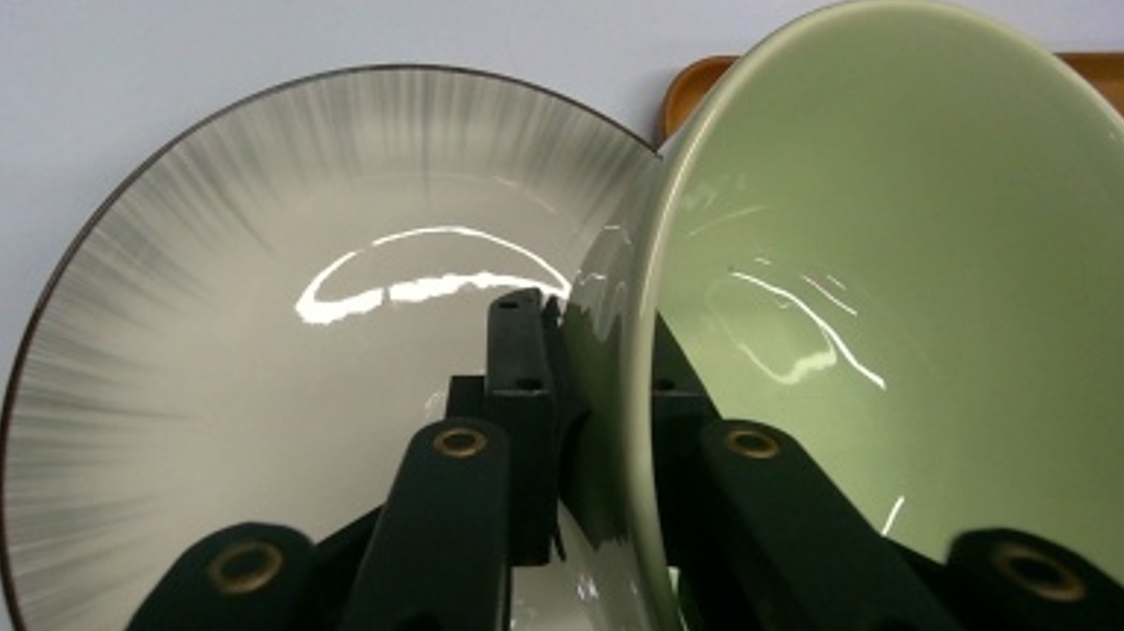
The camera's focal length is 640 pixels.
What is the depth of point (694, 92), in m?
0.219
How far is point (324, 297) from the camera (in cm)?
16.6
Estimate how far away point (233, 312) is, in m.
0.156
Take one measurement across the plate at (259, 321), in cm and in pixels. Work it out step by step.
Real span ≈ 15.4 cm
Edge pixels: (13, 607), (489, 76)
Span in the image = √((489 - 13)² + (607 - 76)²) = 713 px
